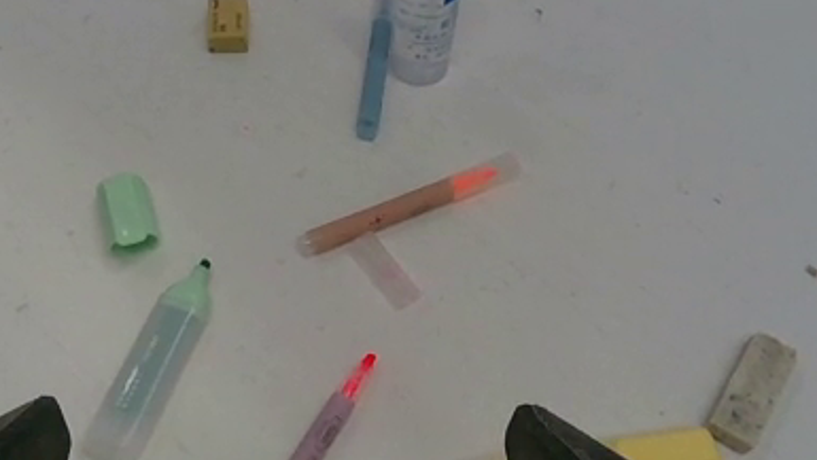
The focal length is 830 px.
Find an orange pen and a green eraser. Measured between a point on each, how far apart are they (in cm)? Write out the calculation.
Orange pen: at (404, 206), depth ≈ 40.4 cm
Green eraser: at (128, 210), depth ≈ 39.3 cm
Gap in the image plane ≈ 13.2 cm
Depth gap = 40.4 − 39.3 = 1.1 cm
Total distance = √(gap in the image plane² + depth gap²) = √(13.2² + 1.1²) = 13.2 cm
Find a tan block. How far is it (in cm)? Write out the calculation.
Position in the image: (754, 384)
Edges: (726, 381), (776, 405)
Size in pixels = √((776 − 726)² + (405 − 381)²) = 55 px
True size ≈ 2.2 cm
Depth = focal length × true size / size in pixels = 830 × 2.2 / 55 = 33.2 cm
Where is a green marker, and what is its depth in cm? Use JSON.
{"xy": [149, 374], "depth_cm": 35.8}
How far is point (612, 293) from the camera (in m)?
0.391
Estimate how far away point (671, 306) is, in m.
0.387
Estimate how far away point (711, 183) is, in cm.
42.1
